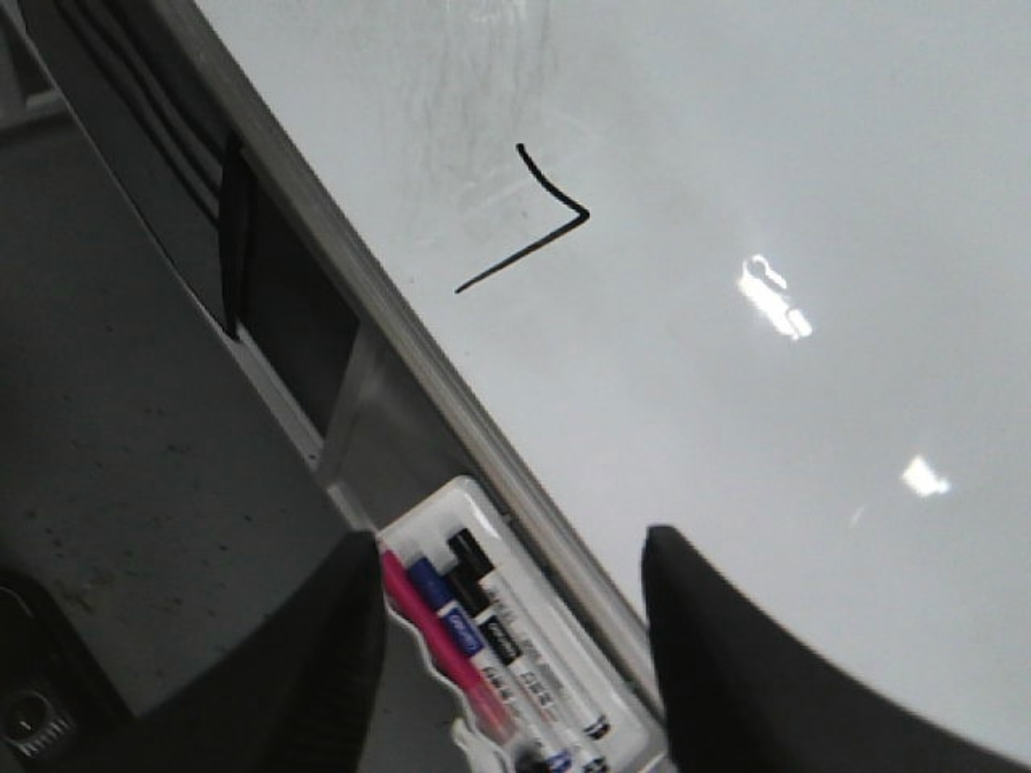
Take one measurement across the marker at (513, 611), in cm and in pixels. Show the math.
Physical size ≈ 14.6 cm
Edge pixels: (456, 533), (603, 736)
Size in the image = √((603 − 456)² + (736 − 533)²) = 251 px
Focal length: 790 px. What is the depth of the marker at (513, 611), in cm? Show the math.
Depth = focal length × physical size / size in the image = 790 × 14.6 / 251 = 46.0 cm
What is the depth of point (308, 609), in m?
0.09
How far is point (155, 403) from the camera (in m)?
1.15
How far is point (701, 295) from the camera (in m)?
0.31
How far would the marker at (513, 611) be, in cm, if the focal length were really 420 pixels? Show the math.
Depth = focal length × physical size / size in the image = 420 × 14.6 / 251 = 24.4 cm
